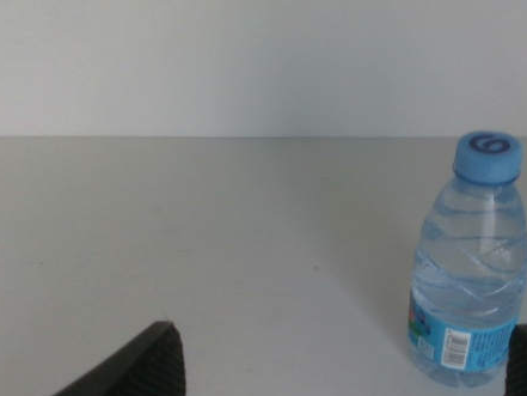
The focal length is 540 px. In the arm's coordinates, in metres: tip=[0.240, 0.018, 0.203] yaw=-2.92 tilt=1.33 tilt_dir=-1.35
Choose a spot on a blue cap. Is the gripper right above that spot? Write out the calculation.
Blue cap: at (489, 151)
Going straight down, the gripper lands: below the image
Gap right in the image ~ 0.072 m
Gap up in the image ~ 0.145 m
Image right, in the arm's axes = (cos(yaw), sin(yaw)) = (cos(-2.92), sin(-2.92)) = (-0.976, -0.220)
Image up, in the arm's axes = (-sin(yaw), cos(yaw)) = (0.220, -0.976)
Move = gap right * image right + gap up * image up = 0.072 * (-0.976, -0.220) + 0.145 * (0.220, -0.976) = (-0.038, -0.157) m
New position = tip + move = (0.240, 0.018) + (-0.038, -0.157) = (0.202, -0.139) m
Distance to move = sqrt((-0.038)**2 + (-0.157)**2) = 0.162 m
Lined up (within 0.02 m)? 0.162 >= 0.02, so no
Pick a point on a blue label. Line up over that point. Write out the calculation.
Blue label: at (470, 351)
Going straight down, the gripper lands: below the image
Gap right in the image ~ 0.076 m
Gap up in the image ~ 0.134 m
Image right, in the arm's axes = (cos(yaw), sin(yaw)) = (cos(-2.92), sin(-2.92)) = (-0.976, -0.220)
Image up, in the arm's axes = (-sin(yaw), cos(yaw)) = (0.220, -0.976)
Move = gap right * image right + gap up * image up = 0.076 * (-0.976, -0.220) + 0.134 * (0.220, -0.976) = (-0.045, -0.148) m
New position = tip + move = (0.240, 0.018) + (-0.045, -0.148) = (0.195, -0.130) m
Distance to move = sqrt((-0.045)**2 + (-0.148)**2) = 0.155 m
Lined up already (within 0.02 m)? 0.155 >= 0.02, so no
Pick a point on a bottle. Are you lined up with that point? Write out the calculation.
Bottle: at (472, 250)
Going straight down, the gripper lands: below the image
Gap right in the image ~ 0.072 m
Gap up in the image ~ 0.145 m
Image right, in the arm's axes = (cos(yaw), sin(yaw)) = (cos(-2.92), sin(-2.92)) = (-0.976, -0.220)
Image up, in the arm's axes = (-sin(yaw), cos(yaw)) = (0.220, -0.976)
Move = gap right * image right + gap up * image up = 0.072 * (-0.976, -0.220) + 0.145 * (0.220, -0.976) = (-0.038, -0.157) m
New position = tip + move = (0.240, 0.018) + (-0.038, -0.157) = (0.202, -0.139) m
Distance to move = sqrt((-0.038)**2 + (-0.157)**2) = 0.162 m
Lined up (within 0.02 m)? 0.162 >= 0.02, so no
